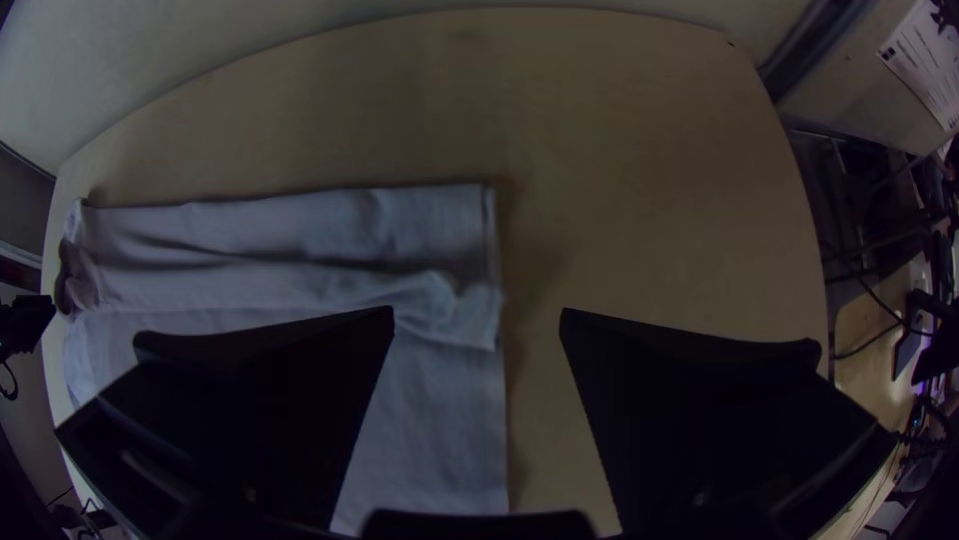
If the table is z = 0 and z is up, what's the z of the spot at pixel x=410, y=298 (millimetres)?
16
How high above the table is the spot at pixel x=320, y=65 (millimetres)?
0
